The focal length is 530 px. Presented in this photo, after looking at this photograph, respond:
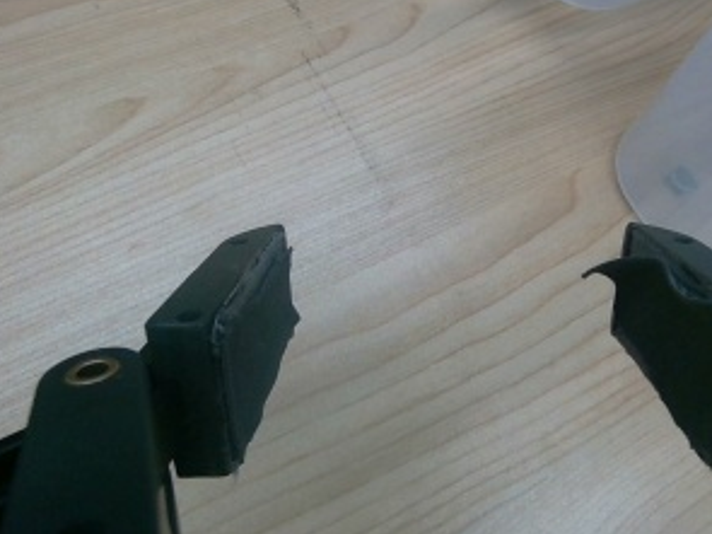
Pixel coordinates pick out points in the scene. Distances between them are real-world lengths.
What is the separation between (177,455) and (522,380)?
117mm

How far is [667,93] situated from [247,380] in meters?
0.162

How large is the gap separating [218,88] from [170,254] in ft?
0.220

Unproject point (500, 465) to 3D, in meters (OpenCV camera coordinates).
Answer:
(0.045, 0.061, 0.157)

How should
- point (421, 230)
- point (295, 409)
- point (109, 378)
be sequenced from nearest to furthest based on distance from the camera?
point (109, 378) → point (295, 409) → point (421, 230)

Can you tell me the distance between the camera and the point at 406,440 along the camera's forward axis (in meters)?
0.159

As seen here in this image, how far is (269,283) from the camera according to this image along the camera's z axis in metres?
0.094

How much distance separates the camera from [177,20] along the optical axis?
0.694ft

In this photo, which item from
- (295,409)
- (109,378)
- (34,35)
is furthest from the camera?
(34,35)

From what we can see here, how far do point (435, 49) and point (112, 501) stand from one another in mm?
200

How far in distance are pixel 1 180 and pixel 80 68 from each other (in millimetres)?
49

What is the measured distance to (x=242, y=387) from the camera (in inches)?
3.27

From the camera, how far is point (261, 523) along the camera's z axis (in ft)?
0.496

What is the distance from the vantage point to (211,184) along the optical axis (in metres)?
0.187

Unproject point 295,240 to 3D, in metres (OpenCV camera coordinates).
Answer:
(-0.020, -0.009, 0.181)

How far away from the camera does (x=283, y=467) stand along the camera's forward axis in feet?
0.513

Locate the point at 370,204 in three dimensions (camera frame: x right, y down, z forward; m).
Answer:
(0.006, -0.022, 0.186)

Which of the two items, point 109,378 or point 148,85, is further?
point 148,85

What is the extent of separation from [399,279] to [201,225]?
0.225ft

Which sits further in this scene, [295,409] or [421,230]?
[421,230]

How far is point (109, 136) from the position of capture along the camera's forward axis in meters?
0.193

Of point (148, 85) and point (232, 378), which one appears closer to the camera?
point (232, 378)

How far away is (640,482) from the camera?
0.509 feet
